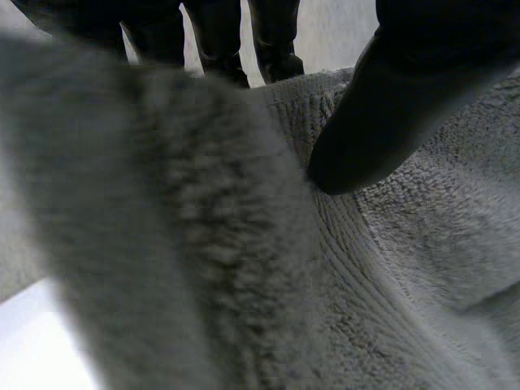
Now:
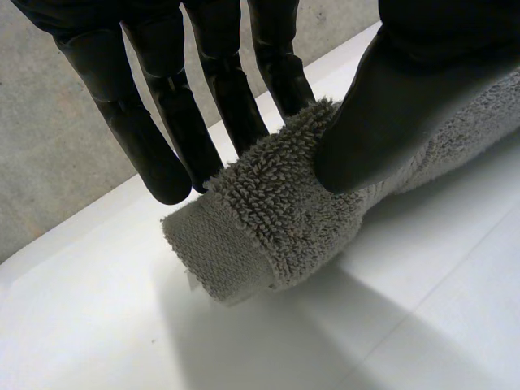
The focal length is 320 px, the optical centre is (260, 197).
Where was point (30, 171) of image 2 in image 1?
out of view
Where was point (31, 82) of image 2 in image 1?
out of view
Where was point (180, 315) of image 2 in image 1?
out of view
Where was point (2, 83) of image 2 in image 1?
out of view
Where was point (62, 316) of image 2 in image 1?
out of view
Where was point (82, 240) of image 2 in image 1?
out of view
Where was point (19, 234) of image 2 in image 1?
out of view
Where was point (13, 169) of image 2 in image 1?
out of view
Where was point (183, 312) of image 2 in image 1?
out of view
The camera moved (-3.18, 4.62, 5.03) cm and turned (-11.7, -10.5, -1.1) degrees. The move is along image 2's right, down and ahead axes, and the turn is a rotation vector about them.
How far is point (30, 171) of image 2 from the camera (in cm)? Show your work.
Match in image 1: out of view, so can't triangulate
Estimated depth ≈ 51.0 cm
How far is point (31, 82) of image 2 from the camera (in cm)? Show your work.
Match in image 1: out of view, so can't triangulate
Estimated depth ≈ 48.3 cm
